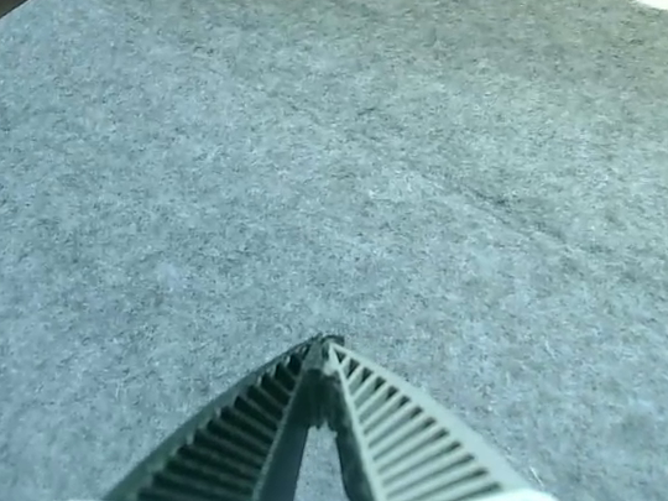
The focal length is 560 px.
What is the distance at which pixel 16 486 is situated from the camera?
0.671 feet

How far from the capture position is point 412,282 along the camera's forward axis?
0.766 feet

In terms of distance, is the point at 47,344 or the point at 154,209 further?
the point at 154,209

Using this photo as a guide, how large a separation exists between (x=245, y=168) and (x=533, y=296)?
0.15 meters

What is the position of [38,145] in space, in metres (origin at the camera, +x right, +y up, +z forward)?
(-0.158, 0.056, 0.307)

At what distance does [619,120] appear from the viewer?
27.0 cm

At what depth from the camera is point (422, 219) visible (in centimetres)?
25.1

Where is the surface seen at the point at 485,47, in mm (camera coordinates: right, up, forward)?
(85, 113, 312)

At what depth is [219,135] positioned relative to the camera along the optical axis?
0.976ft

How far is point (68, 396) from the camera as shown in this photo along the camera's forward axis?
0.22m

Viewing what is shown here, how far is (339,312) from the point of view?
23.0cm

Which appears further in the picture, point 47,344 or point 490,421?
point 47,344

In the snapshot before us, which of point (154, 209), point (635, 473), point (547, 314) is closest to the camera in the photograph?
point (635, 473)

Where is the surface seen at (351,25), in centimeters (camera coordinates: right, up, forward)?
(1.1, 13.4, 33.7)

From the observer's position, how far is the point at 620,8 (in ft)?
1.04

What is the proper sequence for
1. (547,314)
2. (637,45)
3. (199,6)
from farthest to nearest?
(199,6) → (637,45) → (547,314)

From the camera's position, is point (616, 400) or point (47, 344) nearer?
point (616, 400)

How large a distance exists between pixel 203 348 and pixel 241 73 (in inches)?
6.69

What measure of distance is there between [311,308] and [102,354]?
87 mm

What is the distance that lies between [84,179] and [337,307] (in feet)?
0.50

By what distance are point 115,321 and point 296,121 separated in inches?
5.29

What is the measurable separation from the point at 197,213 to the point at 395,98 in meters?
0.12

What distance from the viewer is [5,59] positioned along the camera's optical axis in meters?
0.36
